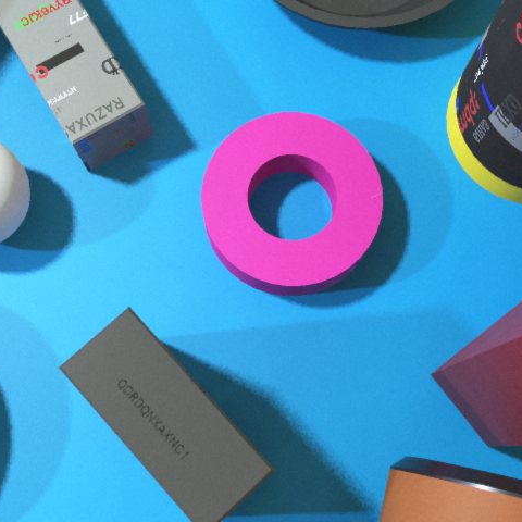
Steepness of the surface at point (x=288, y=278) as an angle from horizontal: 0°
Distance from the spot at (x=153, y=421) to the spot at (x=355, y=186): 11.6 centimeters
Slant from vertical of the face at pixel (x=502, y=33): 0°
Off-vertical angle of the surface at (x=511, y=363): 0°
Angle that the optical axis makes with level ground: 77°
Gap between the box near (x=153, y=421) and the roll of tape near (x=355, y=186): 3.6 centimeters
